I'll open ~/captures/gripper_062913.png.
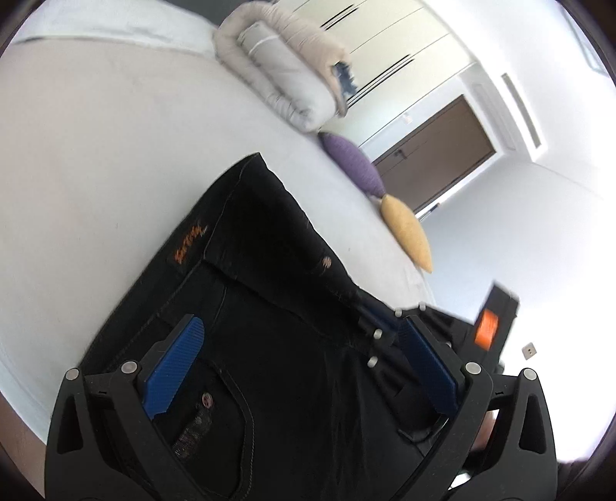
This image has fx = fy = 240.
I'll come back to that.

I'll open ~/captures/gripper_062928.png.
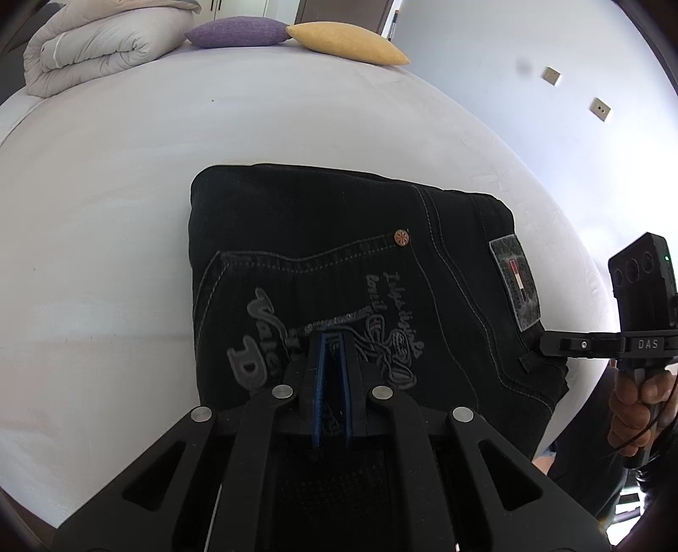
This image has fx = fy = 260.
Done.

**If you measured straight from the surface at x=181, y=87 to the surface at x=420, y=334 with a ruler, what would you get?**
56.8 cm

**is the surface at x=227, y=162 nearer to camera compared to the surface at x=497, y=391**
no

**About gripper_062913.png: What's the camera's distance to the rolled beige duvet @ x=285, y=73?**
76.7 cm

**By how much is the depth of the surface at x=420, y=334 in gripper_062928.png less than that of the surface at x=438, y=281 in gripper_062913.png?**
189.3 cm

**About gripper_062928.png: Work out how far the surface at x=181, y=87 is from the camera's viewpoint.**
35.4 cm

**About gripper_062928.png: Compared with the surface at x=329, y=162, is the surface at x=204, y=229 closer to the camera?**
yes

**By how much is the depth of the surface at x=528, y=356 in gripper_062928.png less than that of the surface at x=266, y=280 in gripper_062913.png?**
8.5 cm

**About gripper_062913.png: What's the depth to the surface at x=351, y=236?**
61.5 cm

